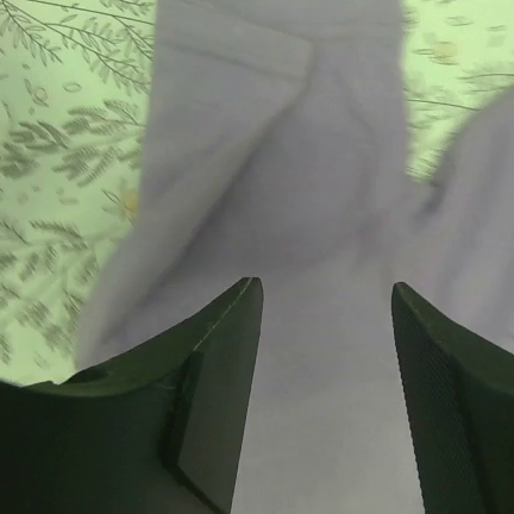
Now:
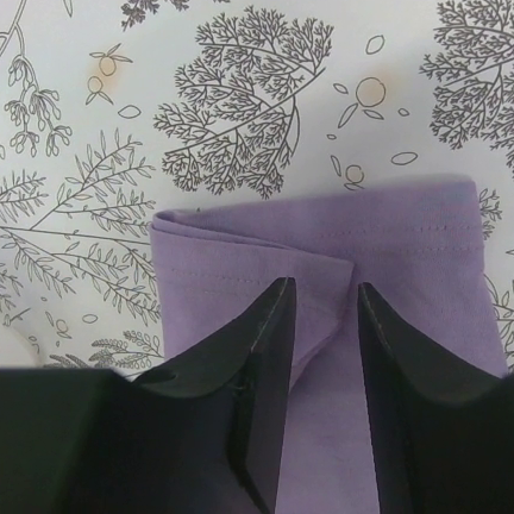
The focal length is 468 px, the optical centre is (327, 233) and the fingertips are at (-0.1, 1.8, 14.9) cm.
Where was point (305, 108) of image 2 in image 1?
out of view
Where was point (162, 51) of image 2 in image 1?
out of view
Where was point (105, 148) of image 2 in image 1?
out of view
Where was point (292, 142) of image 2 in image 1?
out of view
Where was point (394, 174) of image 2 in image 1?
out of view
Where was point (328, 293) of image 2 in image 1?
[295, 63]
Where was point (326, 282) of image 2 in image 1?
[295, 56]
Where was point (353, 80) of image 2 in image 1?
out of view
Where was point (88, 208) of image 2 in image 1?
out of view
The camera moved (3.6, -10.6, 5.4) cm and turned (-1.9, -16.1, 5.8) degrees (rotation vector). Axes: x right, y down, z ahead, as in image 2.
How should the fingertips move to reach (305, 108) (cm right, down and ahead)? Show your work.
Same point in image 1: out of view, so can't triangulate
Depth ≈ 15.0 cm
Right of the camera = (x − centre x) × depth / focal length = (305 − 327) × 15.0 / 468 = -0.7 cm
Down from the camera = (y − centre y) × depth / focal length = (108 − 233) × 15.0 / 468 = -4.0 cm
Offset = (right, down, depth) − fingertips = (-0.7, -4.0, 15.0) − (-0.1, 1.8, 14.9) = (-0.6, -5.8, 0.1) cm
Between the fingers? no
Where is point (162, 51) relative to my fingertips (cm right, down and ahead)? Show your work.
Same point in image 1: out of view, so can't triangulate
Depth ≈ 15.8 cm
Right of the camera = (x − centre x) × depth / focal length = (162 − 327) × 15.8 / 468 = -5.6 cm
Down from the camera = (y − centre y) × depth / focal length = (51 − 233) × 15.8 / 468 = -6.1 cm
Offset = (right, down, depth) − fingertips = (-5.6, -6.1, 15.8) − (-0.1, 1.8, 14.9) = (-5.5, -7.9, 0.9) cm
Between the fingers? no
